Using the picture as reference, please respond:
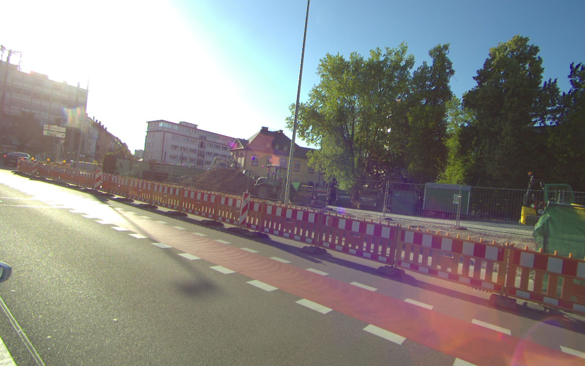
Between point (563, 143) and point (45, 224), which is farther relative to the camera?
point (563, 143)

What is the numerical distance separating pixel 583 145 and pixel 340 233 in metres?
23.1

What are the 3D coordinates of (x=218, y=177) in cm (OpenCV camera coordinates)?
(-614, -107, 2432)

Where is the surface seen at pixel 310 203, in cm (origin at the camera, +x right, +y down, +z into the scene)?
(108, 77, 1916)

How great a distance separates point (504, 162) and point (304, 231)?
23.9 m

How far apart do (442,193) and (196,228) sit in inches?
940

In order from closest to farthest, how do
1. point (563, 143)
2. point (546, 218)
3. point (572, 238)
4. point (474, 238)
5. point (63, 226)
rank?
point (572, 238) → point (63, 226) → point (474, 238) → point (546, 218) → point (563, 143)

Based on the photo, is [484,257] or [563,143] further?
[563,143]

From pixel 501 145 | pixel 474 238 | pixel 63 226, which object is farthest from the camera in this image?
pixel 501 145

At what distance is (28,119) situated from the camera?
68158 mm

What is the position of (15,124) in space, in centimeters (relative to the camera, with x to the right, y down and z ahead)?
(-6472, -1484, 6986)

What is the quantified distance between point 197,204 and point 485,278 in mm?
13497

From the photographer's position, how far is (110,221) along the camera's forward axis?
868 cm

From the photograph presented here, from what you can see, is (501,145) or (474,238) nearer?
(474,238)

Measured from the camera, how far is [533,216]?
13.7m

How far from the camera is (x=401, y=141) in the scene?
148 feet

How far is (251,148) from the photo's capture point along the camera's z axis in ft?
235

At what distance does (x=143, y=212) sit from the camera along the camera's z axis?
11692mm

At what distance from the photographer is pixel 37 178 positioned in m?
21.9

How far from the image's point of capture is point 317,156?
3575cm

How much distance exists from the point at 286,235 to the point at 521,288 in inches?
233

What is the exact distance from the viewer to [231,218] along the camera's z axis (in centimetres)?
1245

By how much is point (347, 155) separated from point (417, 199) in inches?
449
